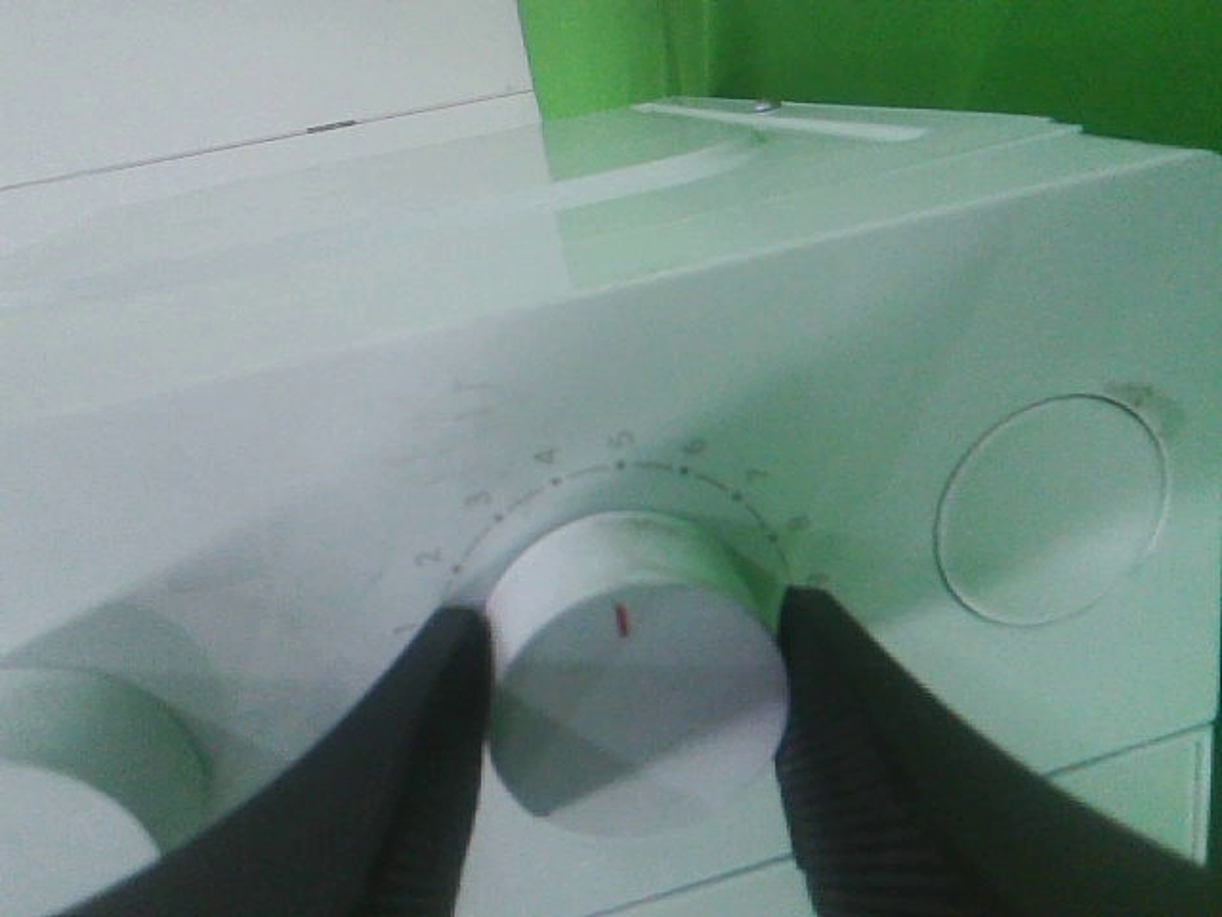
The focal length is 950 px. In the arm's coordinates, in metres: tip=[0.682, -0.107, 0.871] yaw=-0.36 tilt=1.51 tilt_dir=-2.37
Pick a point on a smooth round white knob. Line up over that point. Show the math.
Smooth round white knob: pixel (629, 719)
Where the gripper would land: (613, 673)
Error right in the image ≈ 0.004 m
Error up in the image ≈ 0.010 m (measured parallel to the ground, though from here the point appears below the landing spot)
Image right, in the arm's axes = (cos(yaw), sin(yaw)) = (cos(-0.36), sin(-0.36)) = (0.936, -0.352)
Image up, in the arm's axes = (-sin(yaw), cos(yaw)) = (0.352, 0.936)
Move = error right · image right + error up · image up = 0.004 · (0.936, -0.352) + 0.010 · (0.352, 0.936) = (0.007, 0.008) m
New position = tip + move = (0.682, -0.107) + (0.007, 0.008) = (0.689, -0.099) m
Distance to move = √(0.007² + 0.008²) = 0.011 m
Lined up before moving (within 0.02 m)? 0.011 < 0.02, so yes
